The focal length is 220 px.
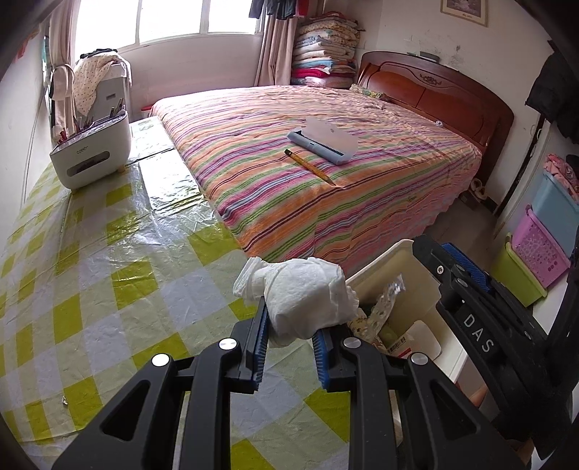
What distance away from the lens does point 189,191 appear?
326mm

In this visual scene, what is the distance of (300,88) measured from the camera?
1.352 meters

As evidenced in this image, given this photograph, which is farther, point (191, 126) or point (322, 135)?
point (191, 126)

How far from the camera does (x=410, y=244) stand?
11.03 inches

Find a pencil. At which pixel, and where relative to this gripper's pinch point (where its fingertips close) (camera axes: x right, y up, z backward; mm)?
[309,168], offset (37, 175, -255)

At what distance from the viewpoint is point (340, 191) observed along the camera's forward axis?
0.361 m

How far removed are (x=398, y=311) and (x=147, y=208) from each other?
440mm

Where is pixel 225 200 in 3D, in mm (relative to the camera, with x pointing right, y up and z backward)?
(-100, 70, -332)

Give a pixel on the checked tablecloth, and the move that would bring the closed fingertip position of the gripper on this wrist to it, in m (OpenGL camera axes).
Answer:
[109,282], offset (-0.212, -0.009, -0.065)

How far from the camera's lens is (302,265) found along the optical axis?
10.2 centimetres

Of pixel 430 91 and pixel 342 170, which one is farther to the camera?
pixel 430 91

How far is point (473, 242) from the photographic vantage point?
3.461ft

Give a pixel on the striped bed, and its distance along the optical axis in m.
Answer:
(362, 203), 0.399 m

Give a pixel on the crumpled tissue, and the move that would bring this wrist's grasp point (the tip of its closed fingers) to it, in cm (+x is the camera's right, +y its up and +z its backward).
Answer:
(308, 297), offset (0.8, 1.4, 4.1)

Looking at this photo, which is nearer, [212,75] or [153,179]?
[153,179]

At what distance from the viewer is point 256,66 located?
205.2cm

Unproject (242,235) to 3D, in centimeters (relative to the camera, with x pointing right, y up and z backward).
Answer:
(-6.6, 1.5, -30.8)

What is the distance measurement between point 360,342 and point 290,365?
0.372 ft

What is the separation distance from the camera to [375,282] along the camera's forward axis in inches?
10.50

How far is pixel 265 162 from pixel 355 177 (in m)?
0.173

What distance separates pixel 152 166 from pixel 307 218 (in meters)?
0.344
